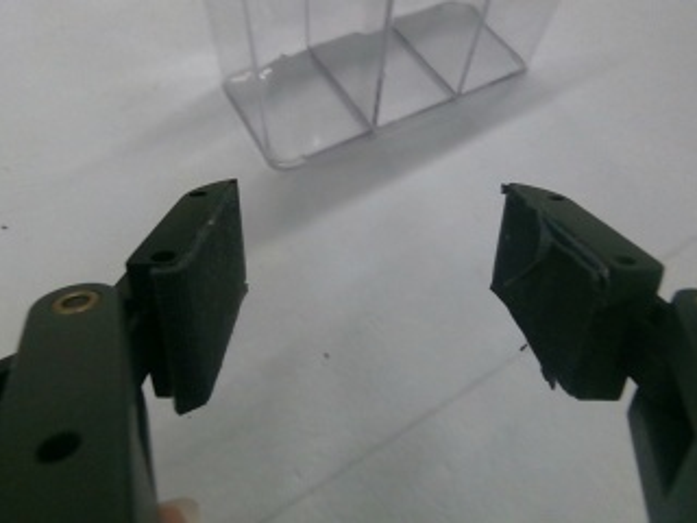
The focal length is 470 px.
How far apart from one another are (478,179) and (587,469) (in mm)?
103

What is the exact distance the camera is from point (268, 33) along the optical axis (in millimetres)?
214

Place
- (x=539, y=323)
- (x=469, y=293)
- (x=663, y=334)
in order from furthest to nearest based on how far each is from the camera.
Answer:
(x=469, y=293) → (x=539, y=323) → (x=663, y=334)

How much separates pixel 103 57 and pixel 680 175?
244 millimetres

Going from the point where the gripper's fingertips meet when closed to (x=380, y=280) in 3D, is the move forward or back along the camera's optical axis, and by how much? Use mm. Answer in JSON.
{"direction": "forward", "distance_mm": 51}

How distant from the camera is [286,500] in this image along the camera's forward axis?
4.95 inches

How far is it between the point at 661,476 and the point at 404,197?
12.3cm

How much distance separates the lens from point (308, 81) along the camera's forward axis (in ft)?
0.66

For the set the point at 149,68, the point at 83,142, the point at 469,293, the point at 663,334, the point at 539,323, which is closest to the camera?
the point at 663,334

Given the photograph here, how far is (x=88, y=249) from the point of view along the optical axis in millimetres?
158

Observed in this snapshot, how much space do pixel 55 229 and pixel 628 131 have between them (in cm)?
22.4

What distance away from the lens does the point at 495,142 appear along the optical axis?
0.623ft

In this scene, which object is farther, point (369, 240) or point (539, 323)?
point (369, 240)

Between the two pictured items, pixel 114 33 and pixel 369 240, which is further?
pixel 114 33

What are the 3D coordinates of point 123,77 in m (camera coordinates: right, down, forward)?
(-0.096, -0.078, 0.198)

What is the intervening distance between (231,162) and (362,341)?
0.279 ft

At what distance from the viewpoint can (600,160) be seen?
18.8 cm

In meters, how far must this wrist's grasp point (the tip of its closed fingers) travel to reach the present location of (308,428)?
0.06

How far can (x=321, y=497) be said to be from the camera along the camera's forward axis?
12.7 centimetres

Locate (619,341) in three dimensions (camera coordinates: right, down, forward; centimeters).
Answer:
(4.6, 1.4, 8.1)

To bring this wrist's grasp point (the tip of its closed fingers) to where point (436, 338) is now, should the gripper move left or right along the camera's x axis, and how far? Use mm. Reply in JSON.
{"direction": "right", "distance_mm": 25}

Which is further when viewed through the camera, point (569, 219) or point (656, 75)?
point (656, 75)

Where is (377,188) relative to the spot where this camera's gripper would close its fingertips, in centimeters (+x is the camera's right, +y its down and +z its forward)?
(0.8, -2.3, 6.9)

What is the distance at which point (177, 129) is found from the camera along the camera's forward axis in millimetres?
185

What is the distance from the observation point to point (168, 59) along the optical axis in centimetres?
20.4

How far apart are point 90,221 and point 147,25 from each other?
0.11 metres

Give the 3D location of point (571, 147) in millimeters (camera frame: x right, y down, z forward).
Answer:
(89, -46, 190)
